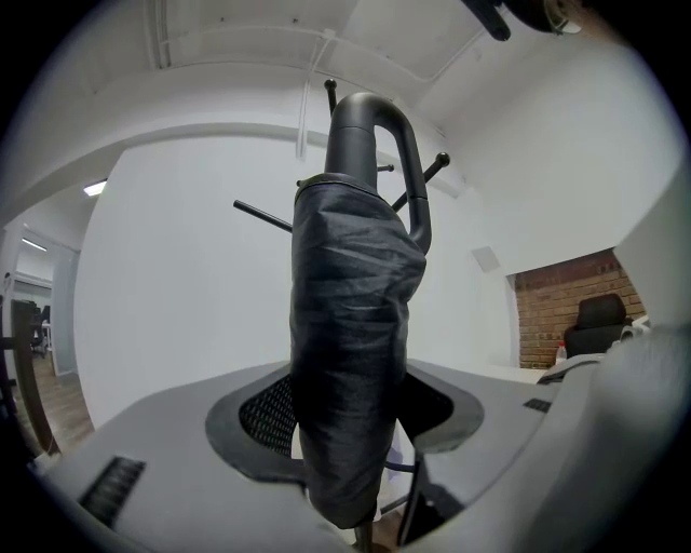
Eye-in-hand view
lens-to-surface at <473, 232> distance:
114.4 cm
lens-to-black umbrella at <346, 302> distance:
7.0 cm
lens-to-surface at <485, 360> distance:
90.4 cm
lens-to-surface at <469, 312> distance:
91.3 cm
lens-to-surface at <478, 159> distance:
110.9 cm
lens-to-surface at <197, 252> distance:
45.2 cm
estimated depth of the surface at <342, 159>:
8.4 cm
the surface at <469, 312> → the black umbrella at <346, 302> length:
119.0 cm
